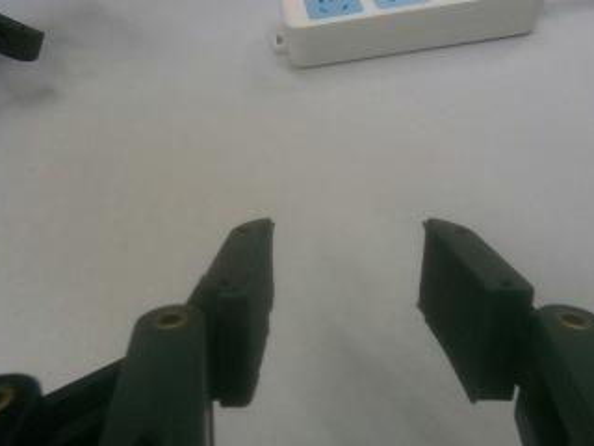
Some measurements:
From this vantage point, how far off is the surface at (401,64) in centimetres?
Answer: 25.7 cm
Give me the range from the camera to the surface at (503,417). (in centimetres)
Answer: 13.1 cm
Please compute the straight-line distance between the surface at (503,417) and the surface at (273,179). (in centimetres)
Answer: 14.1 cm
How far away does the surface at (413,387) sit from the point where this was shot in centimetres?
Answer: 14.0 cm
Guess how far the surface at (273,179) is from the lens. (in centimetres)
Answer: 20.8 cm
I want to know how far the surface at (494,322) is from the camera. (in centimetres)
Answer: 6.9 cm
Relative to the surface at (136,255), how far back does the surface at (327,56) sit in centimetres?
Answer: 6.9 cm
